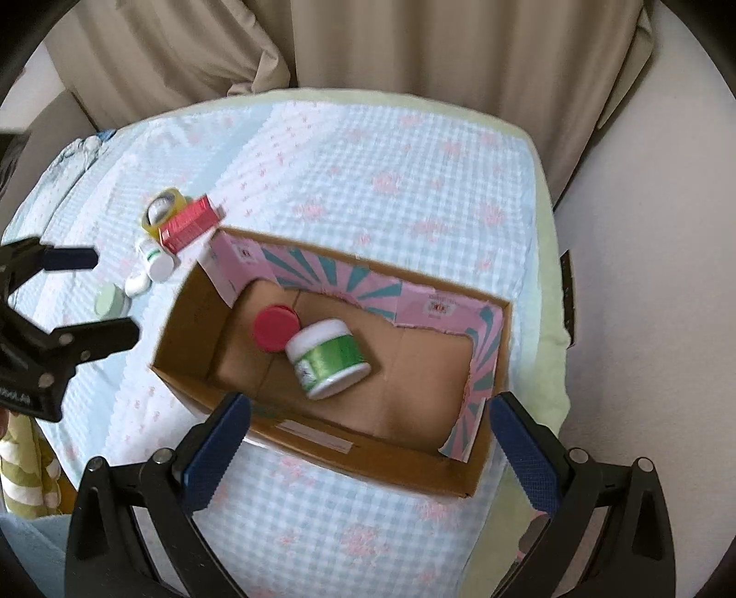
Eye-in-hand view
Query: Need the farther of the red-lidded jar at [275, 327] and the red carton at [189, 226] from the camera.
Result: the red carton
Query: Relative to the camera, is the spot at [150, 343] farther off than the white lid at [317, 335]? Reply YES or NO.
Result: YES
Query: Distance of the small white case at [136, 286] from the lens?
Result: 35.7 cm
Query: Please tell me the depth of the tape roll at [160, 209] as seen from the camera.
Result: 37.9 cm
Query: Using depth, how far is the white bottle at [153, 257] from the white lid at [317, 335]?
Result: 31.7 cm
